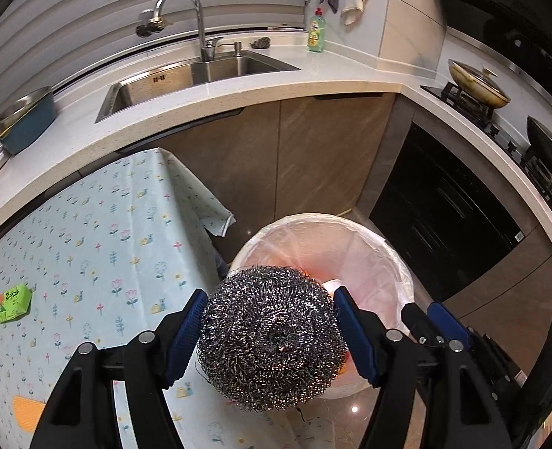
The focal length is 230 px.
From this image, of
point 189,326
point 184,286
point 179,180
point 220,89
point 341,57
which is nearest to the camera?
point 189,326

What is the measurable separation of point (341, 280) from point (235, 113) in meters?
0.417

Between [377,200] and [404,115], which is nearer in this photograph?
[404,115]

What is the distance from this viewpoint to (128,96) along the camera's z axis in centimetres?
63.3

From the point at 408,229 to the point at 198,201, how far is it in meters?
0.888

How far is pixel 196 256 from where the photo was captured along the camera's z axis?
0.286 m

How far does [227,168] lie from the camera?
1.959 ft

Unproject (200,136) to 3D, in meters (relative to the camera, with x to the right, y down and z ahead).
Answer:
(-0.172, -0.203, 0.481)

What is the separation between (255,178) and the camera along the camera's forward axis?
2.223 ft

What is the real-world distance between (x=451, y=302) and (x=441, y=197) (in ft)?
1.604

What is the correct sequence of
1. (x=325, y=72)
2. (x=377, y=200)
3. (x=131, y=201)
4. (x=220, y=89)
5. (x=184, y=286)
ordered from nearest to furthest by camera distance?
1. (x=184, y=286)
2. (x=131, y=201)
3. (x=220, y=89)
4. (x=325, y=72)
5. (x=377, y=200)

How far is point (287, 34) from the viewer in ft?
2.728

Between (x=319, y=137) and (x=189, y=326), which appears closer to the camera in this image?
(x=189, y=326)

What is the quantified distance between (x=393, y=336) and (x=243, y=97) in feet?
1.655

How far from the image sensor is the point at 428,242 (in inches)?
32.97

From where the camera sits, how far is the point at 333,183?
0.919 meters

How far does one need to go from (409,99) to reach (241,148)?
2.096 ft

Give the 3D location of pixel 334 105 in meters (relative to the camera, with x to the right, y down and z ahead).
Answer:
(0.175, -0.353, 0.603)

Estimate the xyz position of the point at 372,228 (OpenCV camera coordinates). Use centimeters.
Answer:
(51.6, 2.1, 115.4)

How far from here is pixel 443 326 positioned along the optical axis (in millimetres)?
143

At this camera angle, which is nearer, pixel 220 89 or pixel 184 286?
pixel 184 286

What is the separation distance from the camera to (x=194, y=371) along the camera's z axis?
18.5cm

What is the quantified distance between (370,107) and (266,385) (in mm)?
831
